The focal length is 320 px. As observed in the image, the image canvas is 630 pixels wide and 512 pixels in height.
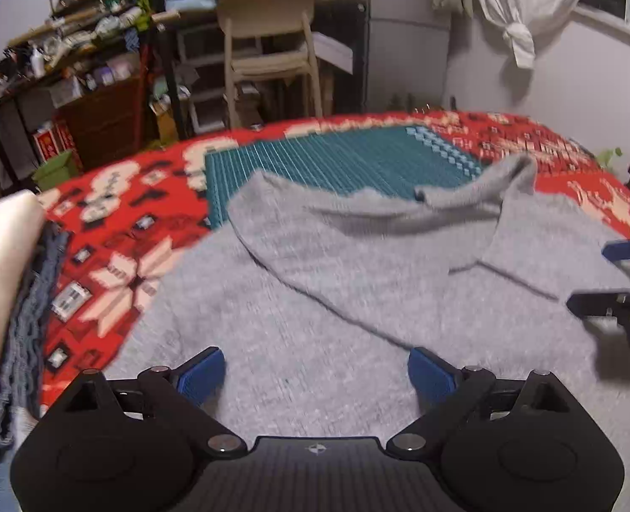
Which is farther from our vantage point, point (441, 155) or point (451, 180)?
point (441, 155)

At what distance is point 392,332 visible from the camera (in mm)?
165

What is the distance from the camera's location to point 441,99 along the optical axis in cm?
162.8

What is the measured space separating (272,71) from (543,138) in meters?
0.99

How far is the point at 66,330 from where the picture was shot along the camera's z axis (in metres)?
0.17

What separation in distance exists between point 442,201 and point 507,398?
0.553 feet

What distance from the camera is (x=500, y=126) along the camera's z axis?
44.0 cm

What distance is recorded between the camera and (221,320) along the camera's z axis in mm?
168

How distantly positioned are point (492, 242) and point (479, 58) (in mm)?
1678

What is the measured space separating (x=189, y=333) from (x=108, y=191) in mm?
258

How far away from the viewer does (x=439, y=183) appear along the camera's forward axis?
0.29 meters

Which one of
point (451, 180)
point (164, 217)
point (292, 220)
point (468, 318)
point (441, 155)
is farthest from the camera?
point (441, 155)

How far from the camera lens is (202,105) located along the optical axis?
5.285 feet

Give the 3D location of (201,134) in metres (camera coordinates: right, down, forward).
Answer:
(-0.662, -0.717, 1.652)

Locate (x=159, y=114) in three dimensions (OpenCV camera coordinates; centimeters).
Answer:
(-78.6, -73.2, 134.1)

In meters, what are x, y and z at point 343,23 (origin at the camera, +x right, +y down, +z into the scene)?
(0.143, -1.222, 1.301)

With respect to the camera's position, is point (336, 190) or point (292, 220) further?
point (336, 190)

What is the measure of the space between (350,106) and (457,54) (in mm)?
735

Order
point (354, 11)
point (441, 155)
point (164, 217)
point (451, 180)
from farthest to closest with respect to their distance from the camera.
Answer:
point (354, 11), point (441, 155), point (451, 180), point (164, 217)

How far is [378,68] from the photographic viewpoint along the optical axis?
1.39 m

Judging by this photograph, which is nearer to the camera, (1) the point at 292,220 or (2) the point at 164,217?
(1) the point at 292,220

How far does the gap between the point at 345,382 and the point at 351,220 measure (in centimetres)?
11.0

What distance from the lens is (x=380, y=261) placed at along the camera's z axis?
0.20m
